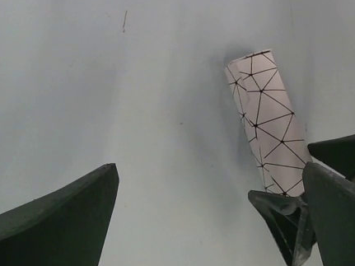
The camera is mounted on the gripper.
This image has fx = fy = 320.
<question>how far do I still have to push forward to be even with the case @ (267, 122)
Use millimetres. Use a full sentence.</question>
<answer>Moving straight along its axis, the tool tip reaches the level of the case @ (267, 122) after 136 mm.</answer>
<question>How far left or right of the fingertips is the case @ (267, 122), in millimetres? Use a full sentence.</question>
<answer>Compared with the fingertips, the case @ (267, 122) sits off to the side by 60 mm right.</answer>
